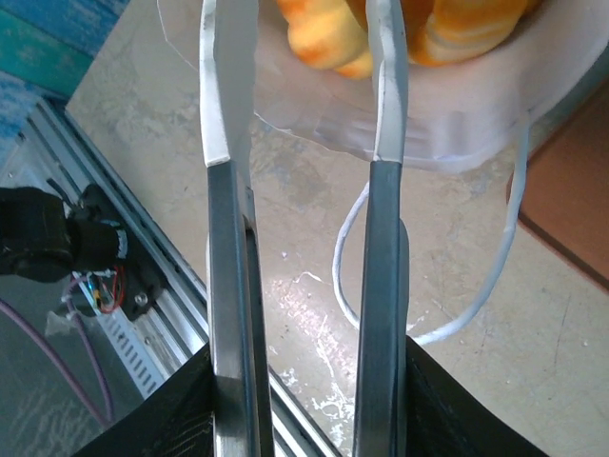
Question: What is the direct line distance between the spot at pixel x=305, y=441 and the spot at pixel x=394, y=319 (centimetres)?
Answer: 32.5 centimetres

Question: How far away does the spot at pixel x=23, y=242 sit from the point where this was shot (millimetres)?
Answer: 346 millimetres

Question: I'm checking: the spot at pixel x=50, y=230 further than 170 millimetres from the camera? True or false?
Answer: true

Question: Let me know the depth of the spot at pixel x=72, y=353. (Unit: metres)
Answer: 0.495 metres

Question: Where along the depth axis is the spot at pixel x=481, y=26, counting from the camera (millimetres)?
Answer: 199 millimetres

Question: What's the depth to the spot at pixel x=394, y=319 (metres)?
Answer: 0.076 metres

